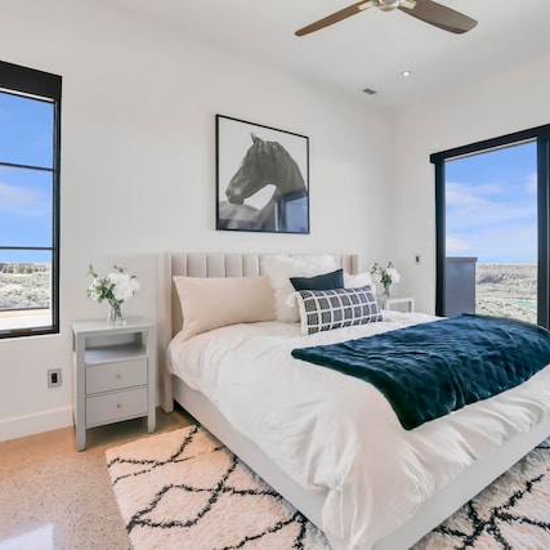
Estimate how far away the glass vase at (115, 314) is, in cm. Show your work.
Edges: (115, 299), (115, 325)
Physical size ≈ 16.8 cm
Apparent size = 325 - 299 = 26 px
Focal length ≈ 380 px
Distance from the camera = focal length · physical size / apparent size = 380 · 16.8 / 26 = 245.5 cm
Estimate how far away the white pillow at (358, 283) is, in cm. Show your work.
Edges: (344, 284), (374, 284)
Physical size ≈ 25.8 cm
Apparent size = 374 - 344 = 30 px
Distance from the camera = focal length · physical size / apparent size = 380 · 25.8 / 30 = 326.8 cm
